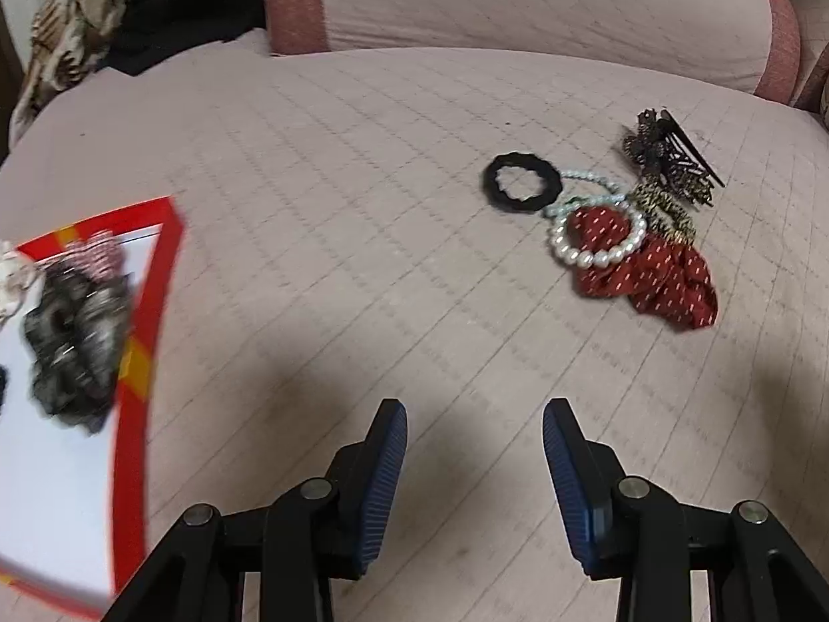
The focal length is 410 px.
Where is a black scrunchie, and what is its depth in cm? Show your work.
Location: (519, 161)
Endpoints: (483, 178), (562, 186)
Apparent size = √((562 - 483)² + (186 - 178)²) = 79 px
True size ≈ 5.5 cm
Distance from the camera = focal length · true size / apparent size = 410 · 5.5 / 79 = 28.5 cm
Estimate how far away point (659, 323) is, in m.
0.230
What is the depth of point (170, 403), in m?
0.175
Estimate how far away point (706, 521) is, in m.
0.064
